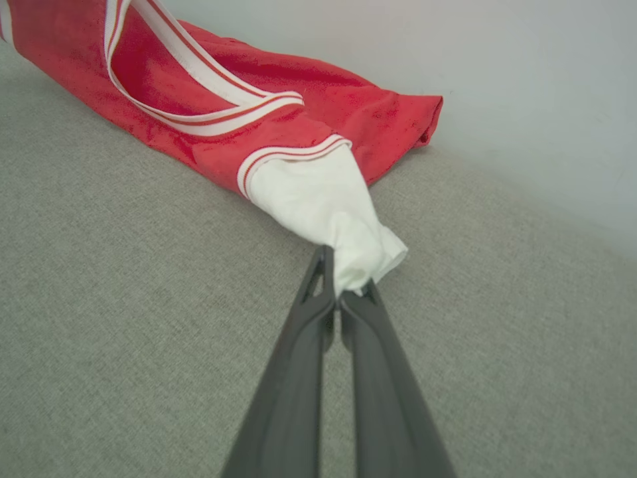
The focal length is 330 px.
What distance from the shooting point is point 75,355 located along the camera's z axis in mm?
179

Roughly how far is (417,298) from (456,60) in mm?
355

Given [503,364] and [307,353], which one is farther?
[503,364]

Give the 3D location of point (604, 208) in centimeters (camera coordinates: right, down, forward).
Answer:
(38.0, -4.0, 40.2)

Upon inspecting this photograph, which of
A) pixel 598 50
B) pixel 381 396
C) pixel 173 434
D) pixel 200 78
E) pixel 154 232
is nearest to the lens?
pixel 381 396

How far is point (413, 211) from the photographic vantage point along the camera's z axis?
10.10 inches

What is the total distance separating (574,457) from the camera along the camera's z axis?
16.6cm

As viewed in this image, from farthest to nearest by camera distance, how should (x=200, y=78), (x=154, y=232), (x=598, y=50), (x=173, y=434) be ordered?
1. (x=598, y=50)
2. (x=200, y=78)
3. (x=154, y=232)
4. (x=173, y=434)

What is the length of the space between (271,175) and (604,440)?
0.241 m

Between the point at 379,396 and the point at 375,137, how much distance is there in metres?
0.270

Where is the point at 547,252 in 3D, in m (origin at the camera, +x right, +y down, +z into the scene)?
(0.185, 0.011, 0.250)

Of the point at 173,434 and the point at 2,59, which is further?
the point at 2,59

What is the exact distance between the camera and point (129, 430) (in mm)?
162

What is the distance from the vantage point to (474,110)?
434 millimetres

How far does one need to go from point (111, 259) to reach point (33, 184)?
9.9 cm

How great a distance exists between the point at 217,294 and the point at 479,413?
0.167 m

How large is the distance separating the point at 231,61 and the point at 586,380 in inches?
15.92

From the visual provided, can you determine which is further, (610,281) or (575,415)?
(610,281)

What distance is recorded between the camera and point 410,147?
30.2cm

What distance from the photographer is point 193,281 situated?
206mm

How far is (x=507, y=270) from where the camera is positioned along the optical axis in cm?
23.3

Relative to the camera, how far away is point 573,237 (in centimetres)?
26.7

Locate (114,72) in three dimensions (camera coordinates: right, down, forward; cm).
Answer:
(-15.4, -12.6, 24.4)
